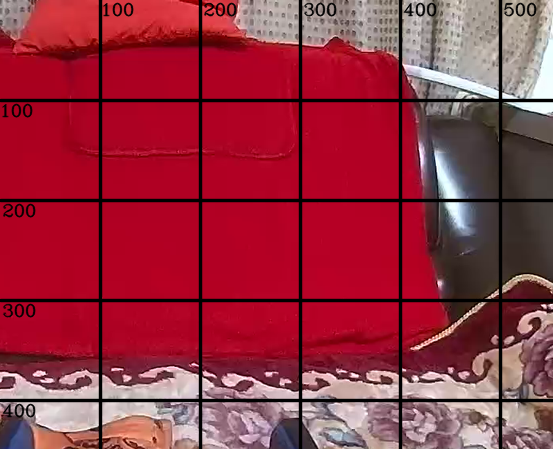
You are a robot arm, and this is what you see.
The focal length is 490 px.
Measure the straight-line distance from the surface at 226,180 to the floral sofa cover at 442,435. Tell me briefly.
Roughly 47.2 centimeters in a straight line.
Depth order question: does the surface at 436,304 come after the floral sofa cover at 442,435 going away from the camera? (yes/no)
Yes.
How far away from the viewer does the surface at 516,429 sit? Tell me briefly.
Around 56.3 centimeters.
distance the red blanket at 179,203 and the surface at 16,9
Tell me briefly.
approx 55.8 centimeters
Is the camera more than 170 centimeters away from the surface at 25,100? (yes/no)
No.
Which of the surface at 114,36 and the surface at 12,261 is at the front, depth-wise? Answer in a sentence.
The surface at 12,261 is nearer the lens.
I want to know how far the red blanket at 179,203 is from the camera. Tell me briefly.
Roughly 72.0 centimeters from the viewpoint.
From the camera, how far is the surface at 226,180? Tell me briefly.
Somewhere near 74.8 centimeters.
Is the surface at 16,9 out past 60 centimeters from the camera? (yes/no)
Yes.
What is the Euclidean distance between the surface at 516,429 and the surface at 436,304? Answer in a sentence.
The distance is about 26.4 centimeters.
